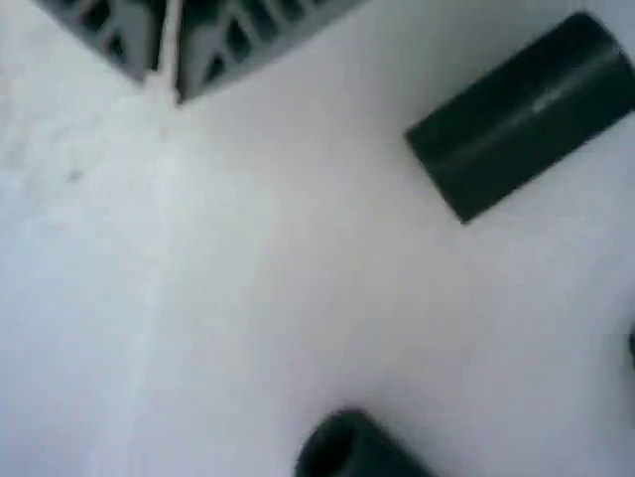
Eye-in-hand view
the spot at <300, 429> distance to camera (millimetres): 156
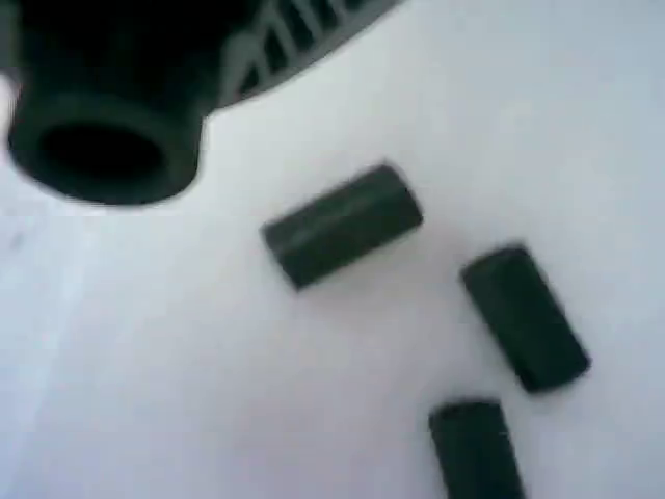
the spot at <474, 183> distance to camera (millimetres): 259
